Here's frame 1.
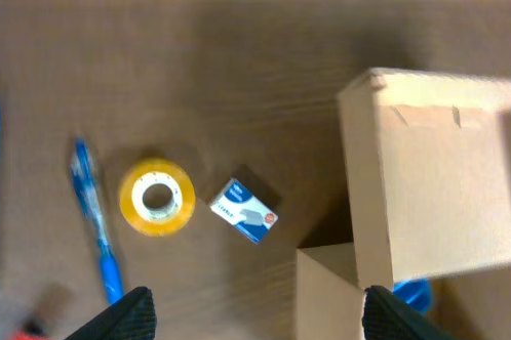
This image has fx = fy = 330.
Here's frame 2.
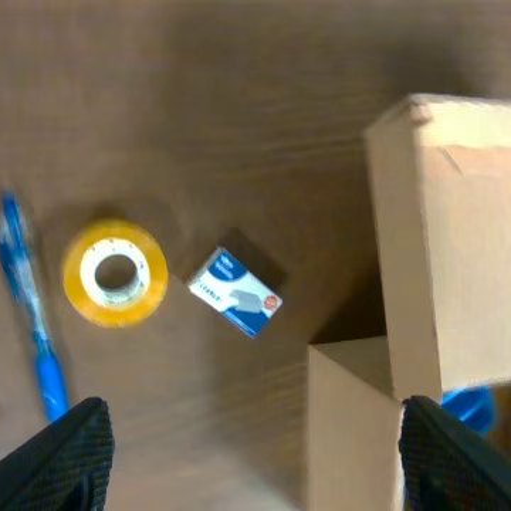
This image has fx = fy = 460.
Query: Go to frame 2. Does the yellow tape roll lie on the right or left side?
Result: left
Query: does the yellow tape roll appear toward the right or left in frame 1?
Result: left
